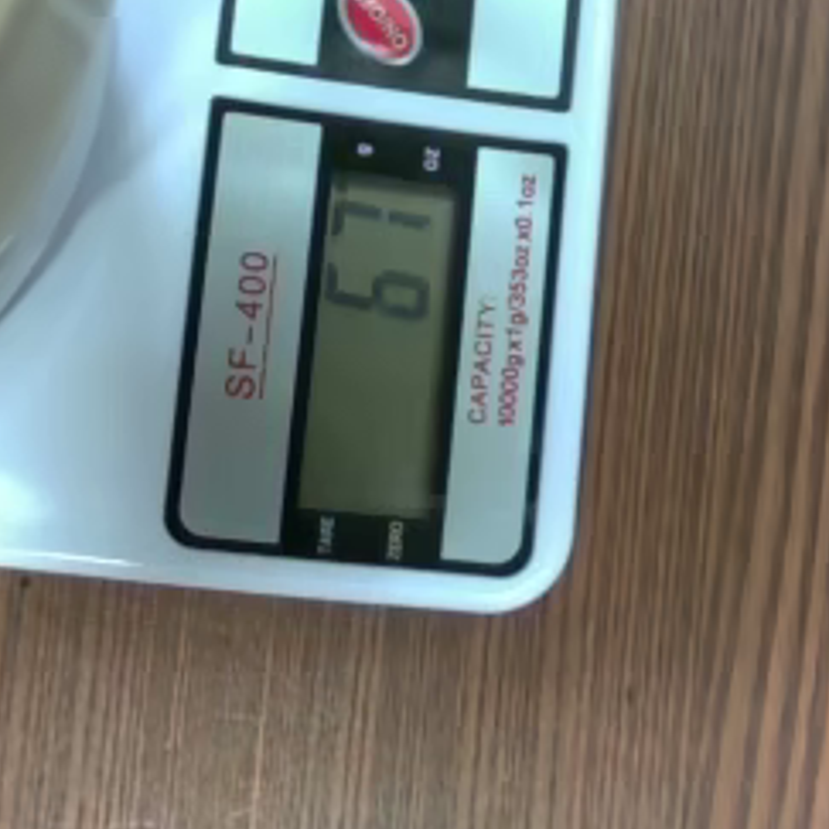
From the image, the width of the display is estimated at 2.0 centimetres.
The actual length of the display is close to 5.1 centimetres.
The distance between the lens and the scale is 16.5 centimetres.
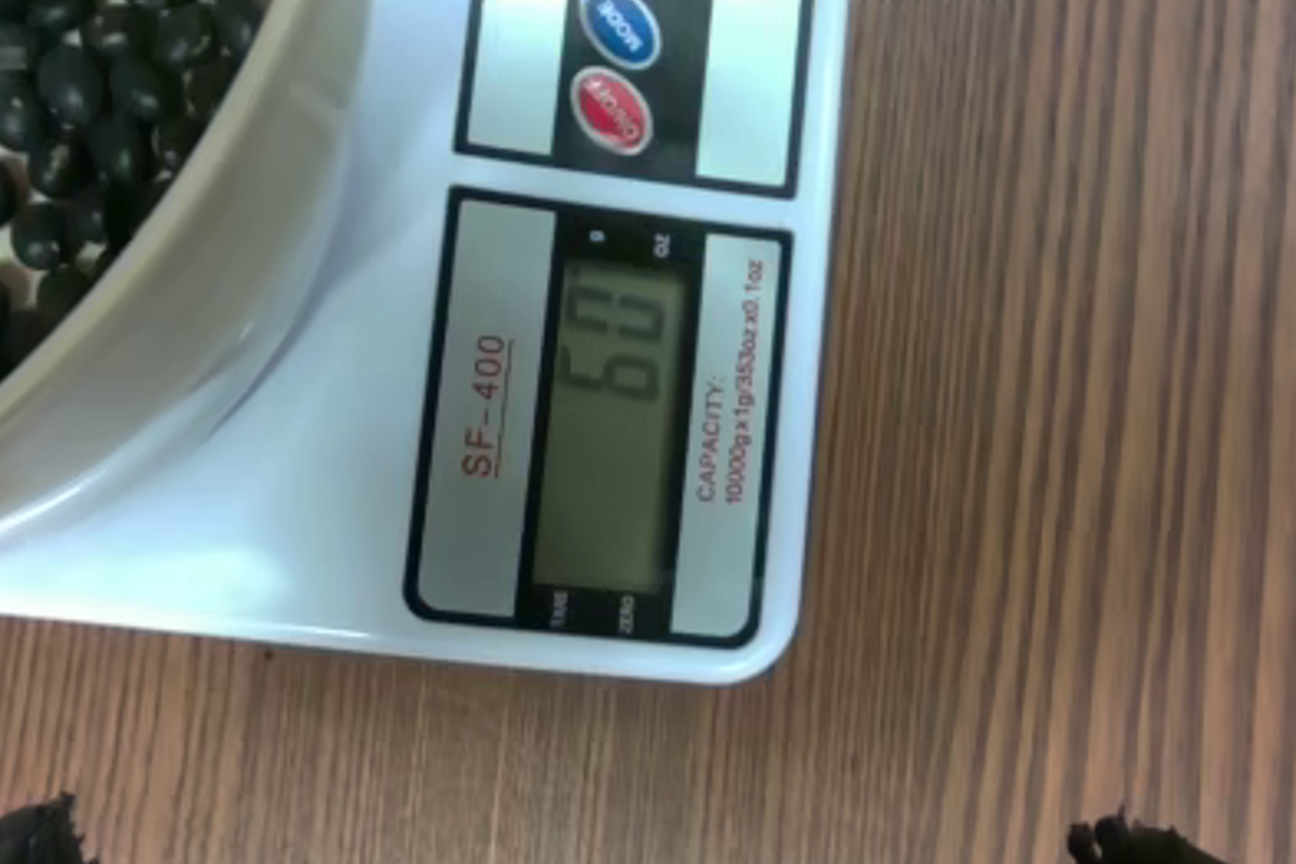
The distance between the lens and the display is 16.7 centimetres.
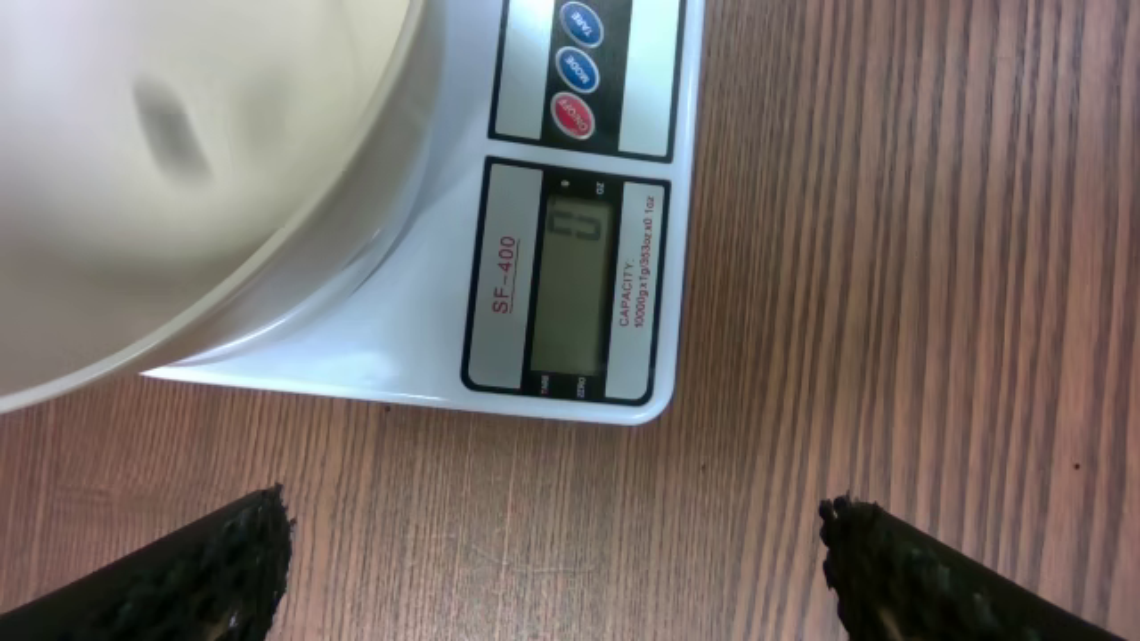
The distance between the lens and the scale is 16.5 centimetres.
